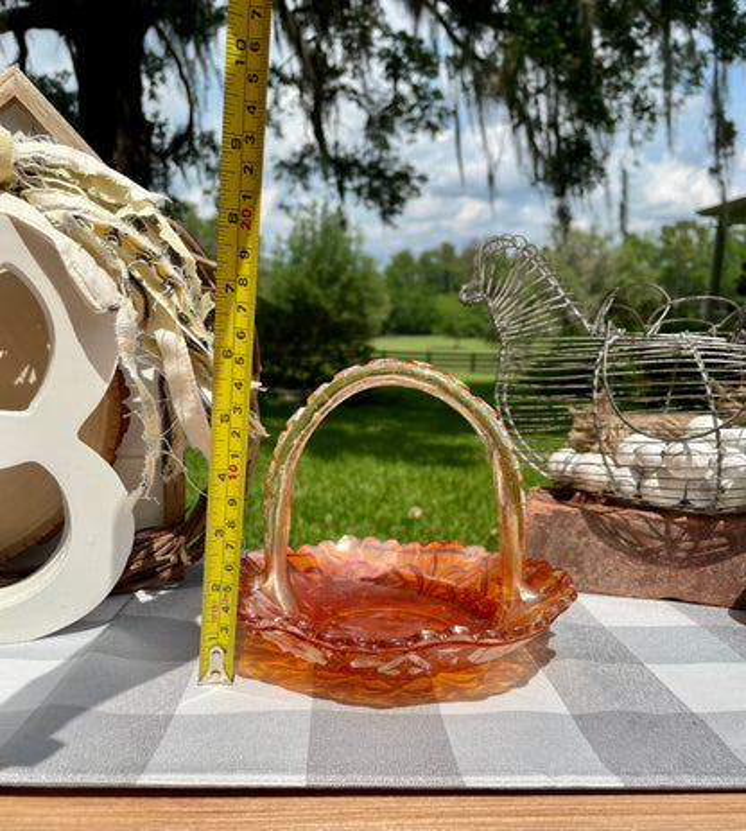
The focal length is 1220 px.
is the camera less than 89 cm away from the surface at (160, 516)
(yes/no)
yes

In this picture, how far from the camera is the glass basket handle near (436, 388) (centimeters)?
approximately 57.6 cm

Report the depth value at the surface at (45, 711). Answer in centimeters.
approximately 53.4 cm

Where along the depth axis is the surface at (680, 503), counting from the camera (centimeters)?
approximately 68.7 cm

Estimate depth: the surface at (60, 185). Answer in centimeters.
approximately 62.5 cm

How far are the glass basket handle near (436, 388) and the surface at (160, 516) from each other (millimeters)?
approximately 206 mm

